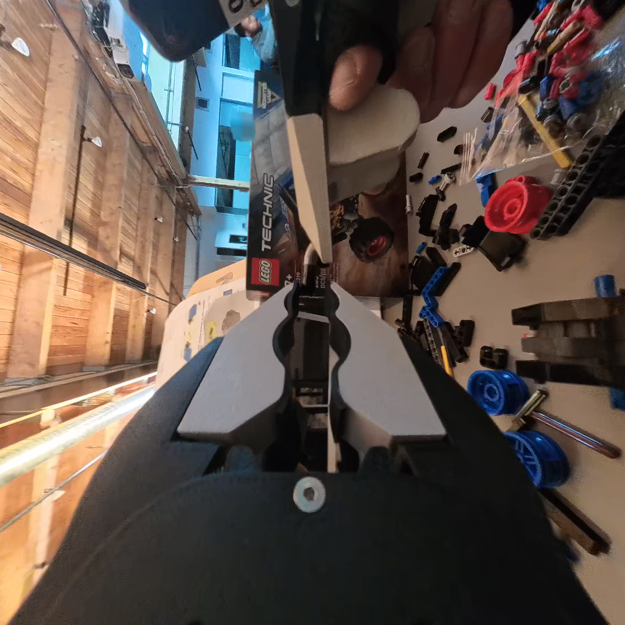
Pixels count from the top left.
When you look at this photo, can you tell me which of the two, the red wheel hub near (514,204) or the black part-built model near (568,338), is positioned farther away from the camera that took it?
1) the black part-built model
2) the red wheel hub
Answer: 2
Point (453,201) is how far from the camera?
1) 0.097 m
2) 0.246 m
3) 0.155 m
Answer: 2
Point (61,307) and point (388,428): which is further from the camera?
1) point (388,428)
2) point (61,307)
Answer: 2
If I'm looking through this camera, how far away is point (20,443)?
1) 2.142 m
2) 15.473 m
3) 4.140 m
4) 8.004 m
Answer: 1
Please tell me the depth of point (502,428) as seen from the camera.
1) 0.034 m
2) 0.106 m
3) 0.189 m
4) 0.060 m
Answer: 3
